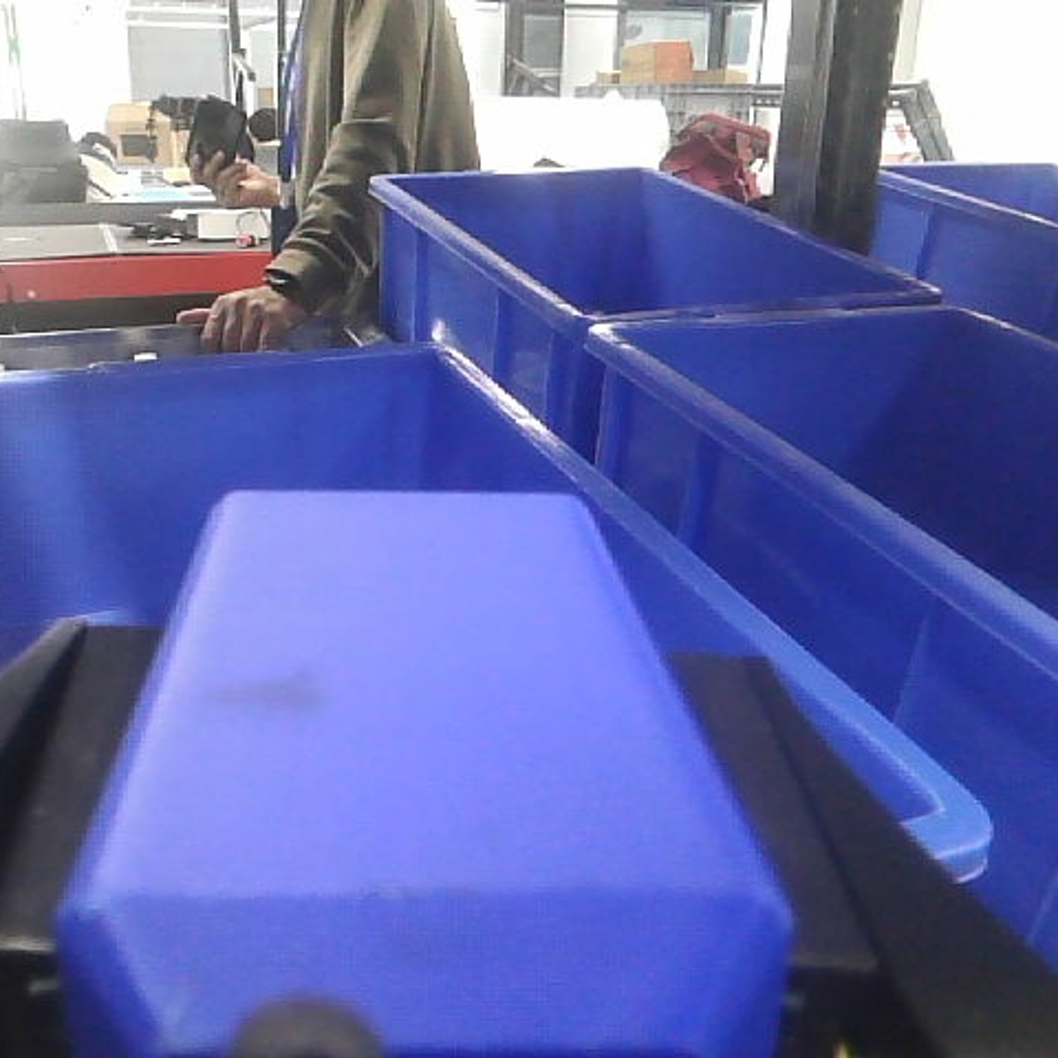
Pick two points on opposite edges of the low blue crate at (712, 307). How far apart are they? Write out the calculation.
Actual size ≈ 51.1 cm
Endpoints: (382, 319), (933, 300)
Size in the image = √((933 − 382)² + (319 − 300)²) = 551 px
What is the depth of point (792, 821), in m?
0.086
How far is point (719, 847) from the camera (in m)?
0.072
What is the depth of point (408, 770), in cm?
7.7
